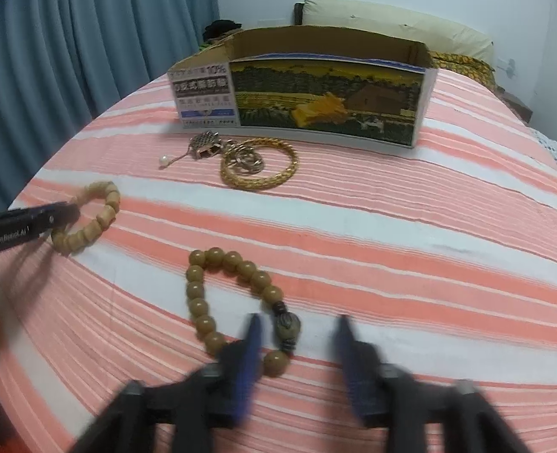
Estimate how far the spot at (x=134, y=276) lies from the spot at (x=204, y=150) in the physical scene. approx. 0.124 m
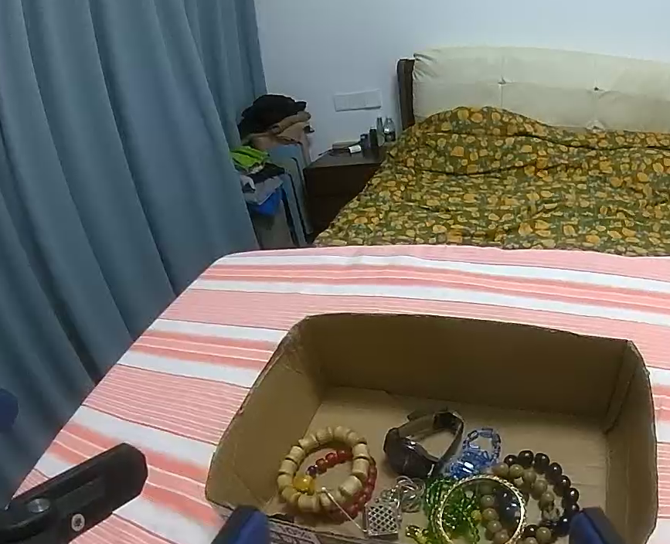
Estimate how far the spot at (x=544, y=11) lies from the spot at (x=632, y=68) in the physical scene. approx. 0.423 m
